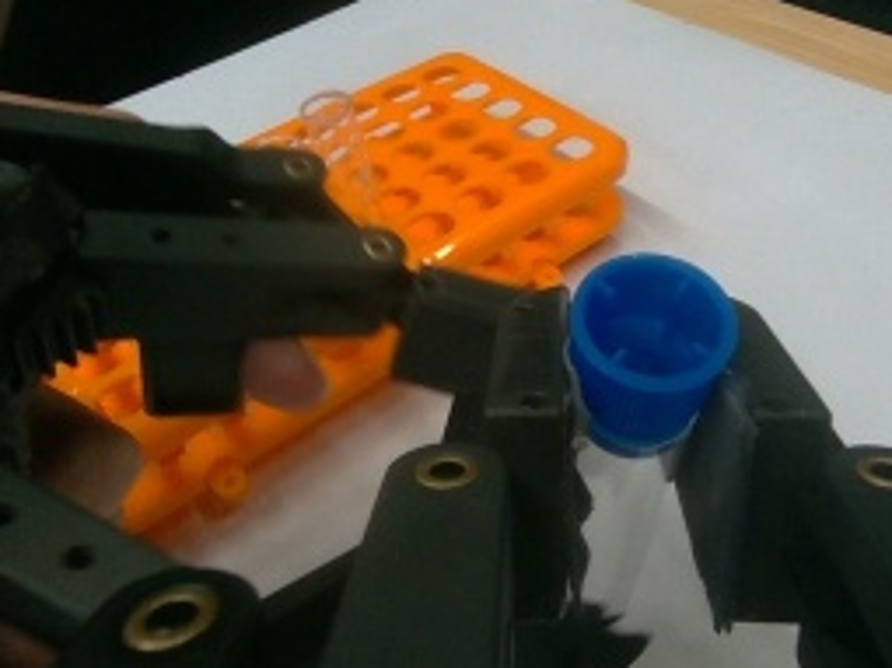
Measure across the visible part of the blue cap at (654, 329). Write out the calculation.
Physical span ≈ 2.3 cm
Edges: (654, 257), (654, 449)
Apparent span = 449 - 257 = 192 px
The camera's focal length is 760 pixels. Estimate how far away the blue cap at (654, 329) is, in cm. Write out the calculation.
Depth = focal length · physical span / apparent span = 760 · 2.3 / 192 = 9.1 cm
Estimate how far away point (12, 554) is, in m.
0.07
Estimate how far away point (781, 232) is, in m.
0.33
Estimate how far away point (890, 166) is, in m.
0.35
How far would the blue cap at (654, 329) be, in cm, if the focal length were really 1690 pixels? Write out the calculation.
Depth = focal length · physical span / apparent span = 1690 · 2.3 / 192 = 20.2 cm
